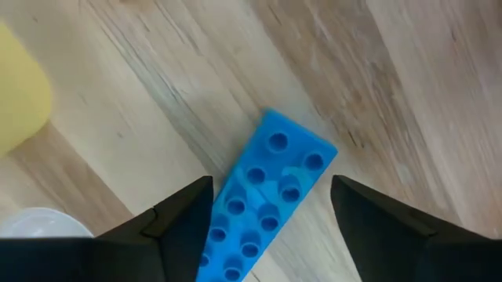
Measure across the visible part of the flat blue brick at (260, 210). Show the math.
True span: about 3.0 cm
Endpoints: (223, 188), (284, 225)
Apparent span = sqrt((284 - 223)^2 + (225 - 188)^2) = 71 px
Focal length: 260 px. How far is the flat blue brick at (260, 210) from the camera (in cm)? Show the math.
Depth = focal length * true span / apparent span = 260 * 3.0 / 71 = 11.0 cm
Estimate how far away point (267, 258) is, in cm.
12.7
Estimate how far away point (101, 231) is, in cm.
12.1
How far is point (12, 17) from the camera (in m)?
0.09
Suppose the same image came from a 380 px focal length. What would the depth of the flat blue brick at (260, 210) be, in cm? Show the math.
Depth = focal length * true span / apparent span = 380 * 3.0 / 71 = 16.1 cm
